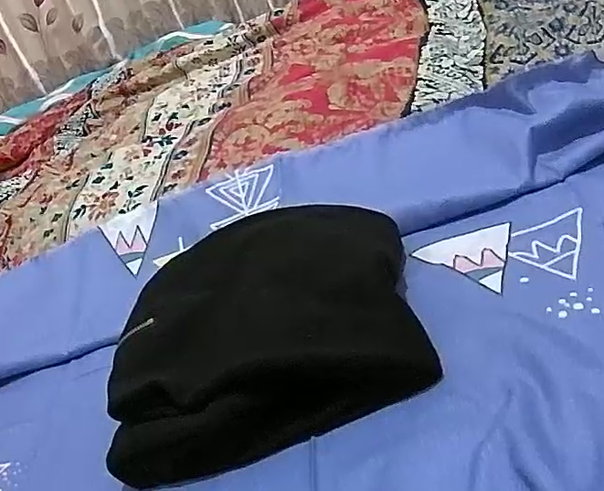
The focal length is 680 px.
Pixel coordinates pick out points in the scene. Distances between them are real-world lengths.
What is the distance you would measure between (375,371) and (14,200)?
2.258 feet

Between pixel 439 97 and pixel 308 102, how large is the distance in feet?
0.480

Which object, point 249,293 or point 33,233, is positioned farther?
point 33,233

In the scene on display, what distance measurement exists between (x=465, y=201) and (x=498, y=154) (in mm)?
60

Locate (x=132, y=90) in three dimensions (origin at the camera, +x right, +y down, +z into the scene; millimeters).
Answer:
(-290, -279, 1166)

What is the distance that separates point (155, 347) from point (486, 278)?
24.9 cm

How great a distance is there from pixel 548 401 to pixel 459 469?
6.4 cm

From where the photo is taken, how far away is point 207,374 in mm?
436

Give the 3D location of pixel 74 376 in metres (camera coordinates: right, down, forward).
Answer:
(-0.225, 0.124, 0.645)

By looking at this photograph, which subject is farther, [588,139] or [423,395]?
[588,139]

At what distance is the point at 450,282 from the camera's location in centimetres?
51.6

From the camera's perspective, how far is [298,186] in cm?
67.6

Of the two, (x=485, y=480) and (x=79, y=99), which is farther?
(x=79, y=99)

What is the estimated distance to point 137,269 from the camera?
2.348 feet

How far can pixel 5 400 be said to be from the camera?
2.181 ft

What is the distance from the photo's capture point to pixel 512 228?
552 mm

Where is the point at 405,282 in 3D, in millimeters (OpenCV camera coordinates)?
(75, 26, 500)

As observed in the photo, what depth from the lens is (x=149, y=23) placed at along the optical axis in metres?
1.385

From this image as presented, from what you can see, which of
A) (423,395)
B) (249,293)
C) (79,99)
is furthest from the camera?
(79,99)

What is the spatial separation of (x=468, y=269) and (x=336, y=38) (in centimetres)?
50.6

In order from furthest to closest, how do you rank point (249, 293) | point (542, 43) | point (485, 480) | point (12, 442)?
point (542, 43), point (12, 442), point (249, 293), point (485, 480)

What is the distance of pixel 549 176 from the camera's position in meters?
0.582

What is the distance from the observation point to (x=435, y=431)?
15.06 inches
